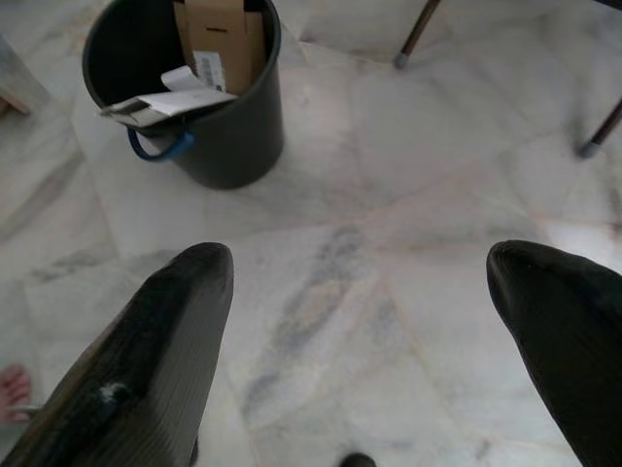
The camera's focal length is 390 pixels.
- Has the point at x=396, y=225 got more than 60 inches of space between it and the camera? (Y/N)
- N.
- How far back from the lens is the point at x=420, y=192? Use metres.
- 0.787 metres.
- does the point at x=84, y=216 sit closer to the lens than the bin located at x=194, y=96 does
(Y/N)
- N.
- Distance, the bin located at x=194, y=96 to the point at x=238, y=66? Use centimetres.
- 13.0 centimetres.
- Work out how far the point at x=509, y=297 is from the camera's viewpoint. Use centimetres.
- 9.2 centimetres.
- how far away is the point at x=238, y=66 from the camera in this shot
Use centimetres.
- 68.9 centimetres.
